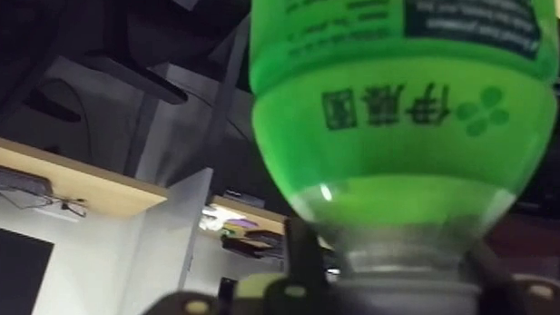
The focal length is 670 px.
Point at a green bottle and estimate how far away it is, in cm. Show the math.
Pixel: (405, 48)
Edges: (250, 62), (558, 62)
Size in the image = 558 - 250 = 308 px
Physical size ≈ 6.6 cm
Distance from the camera = focal length · physical size / size in the image = 670 · 6.6 / 308 = 14.4 cm
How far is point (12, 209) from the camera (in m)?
2.384
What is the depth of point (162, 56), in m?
1.893
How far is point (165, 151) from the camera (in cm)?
260.5
